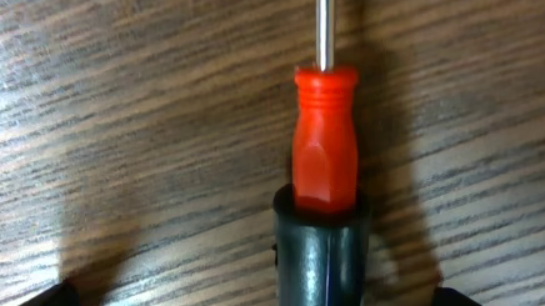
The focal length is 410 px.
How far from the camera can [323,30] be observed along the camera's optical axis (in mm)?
66

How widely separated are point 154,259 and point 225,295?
0.062 ft

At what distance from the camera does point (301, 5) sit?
7.0 cm

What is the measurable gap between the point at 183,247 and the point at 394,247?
0.047m

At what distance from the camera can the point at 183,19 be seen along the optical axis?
0.070 m

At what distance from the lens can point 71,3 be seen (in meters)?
0.068

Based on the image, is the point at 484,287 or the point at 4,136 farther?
the point at 484,287

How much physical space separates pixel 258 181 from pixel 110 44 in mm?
38

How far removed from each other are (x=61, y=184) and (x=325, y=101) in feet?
0.182

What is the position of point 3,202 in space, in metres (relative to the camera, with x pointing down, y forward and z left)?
(0.010, 0.082, 0.056)

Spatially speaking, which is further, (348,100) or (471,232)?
(471,232)

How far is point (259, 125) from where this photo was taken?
3.07 inches

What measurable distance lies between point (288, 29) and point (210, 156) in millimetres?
28

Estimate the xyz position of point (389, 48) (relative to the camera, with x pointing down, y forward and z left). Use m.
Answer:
(-0.019, 0.074, -0.021)

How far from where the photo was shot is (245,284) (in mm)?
93

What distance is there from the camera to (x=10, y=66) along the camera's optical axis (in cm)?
7.1

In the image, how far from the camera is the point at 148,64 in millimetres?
72

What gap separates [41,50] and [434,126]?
0.074 metres

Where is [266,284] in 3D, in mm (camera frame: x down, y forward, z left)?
(30, 93, 1)

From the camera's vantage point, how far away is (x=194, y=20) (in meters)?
0.070
